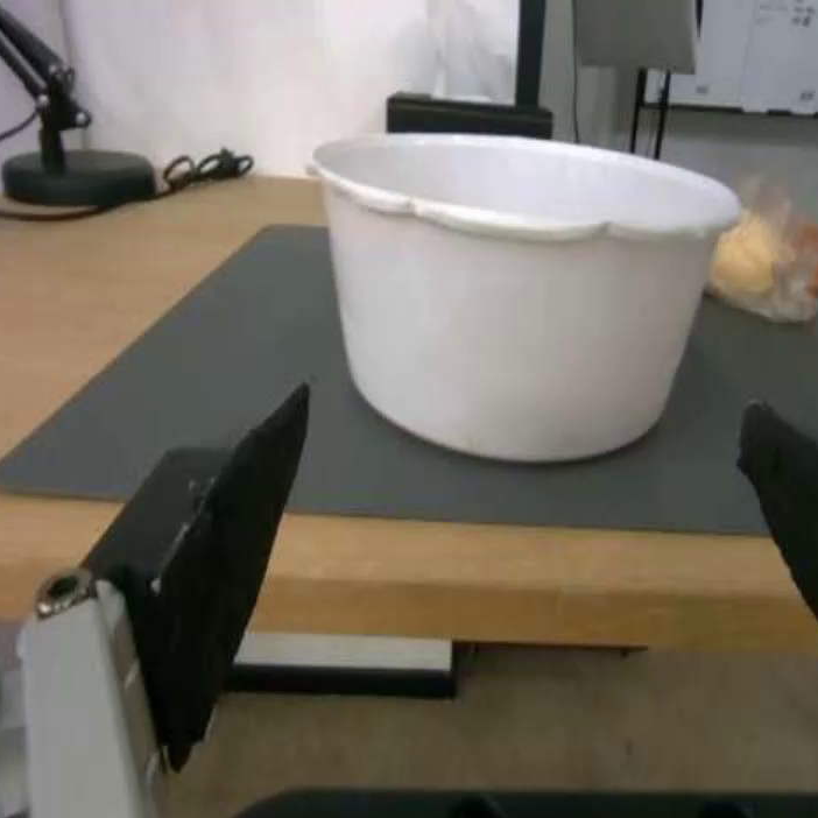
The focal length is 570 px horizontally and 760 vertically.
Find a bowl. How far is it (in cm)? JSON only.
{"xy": [521, 290], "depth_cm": 23.7}
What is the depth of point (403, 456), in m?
0.284
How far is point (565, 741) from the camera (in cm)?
110.2
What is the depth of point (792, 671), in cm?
126.2
